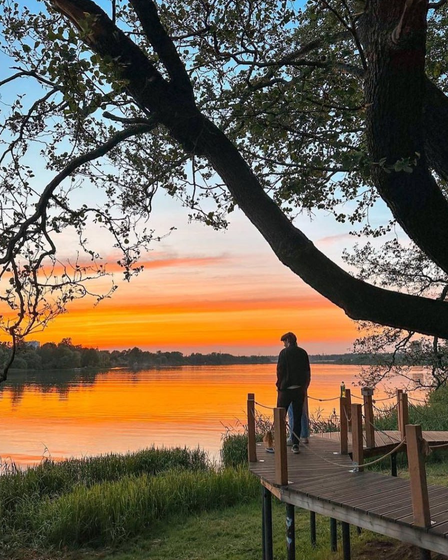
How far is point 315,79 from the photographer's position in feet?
23.9

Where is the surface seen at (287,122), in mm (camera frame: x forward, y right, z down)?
(7283, 922, -2272)

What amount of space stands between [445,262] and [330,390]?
5270 centimetres

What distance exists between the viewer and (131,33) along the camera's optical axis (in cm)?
739

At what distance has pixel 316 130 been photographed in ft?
21.9

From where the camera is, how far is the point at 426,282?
16.9 metres

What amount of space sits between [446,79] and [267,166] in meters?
3.85

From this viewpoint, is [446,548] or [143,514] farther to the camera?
[143,514]

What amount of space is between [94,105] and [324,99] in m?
3.70

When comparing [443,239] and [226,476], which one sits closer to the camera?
[443,239]

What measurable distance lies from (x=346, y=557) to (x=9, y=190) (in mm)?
6218

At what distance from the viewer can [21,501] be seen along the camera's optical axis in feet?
35.7

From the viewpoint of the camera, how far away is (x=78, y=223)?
6518 mm

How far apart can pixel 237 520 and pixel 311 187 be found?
6719 millimetres

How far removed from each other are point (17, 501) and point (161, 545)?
4.22 metres

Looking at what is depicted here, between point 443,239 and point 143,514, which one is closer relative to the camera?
point 443,239

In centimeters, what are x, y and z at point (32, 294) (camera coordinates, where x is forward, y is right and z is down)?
(577, -222, 17)

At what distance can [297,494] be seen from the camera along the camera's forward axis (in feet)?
18.3

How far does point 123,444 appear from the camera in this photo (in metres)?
24.0

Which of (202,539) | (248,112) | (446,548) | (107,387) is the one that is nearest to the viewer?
(446,548)

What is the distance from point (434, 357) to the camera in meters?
15.1

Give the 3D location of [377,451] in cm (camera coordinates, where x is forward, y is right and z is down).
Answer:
(807, 251, 280)

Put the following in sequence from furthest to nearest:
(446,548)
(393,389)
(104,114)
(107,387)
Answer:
(107,387)
(393,389)
(104,114)
(446,548)
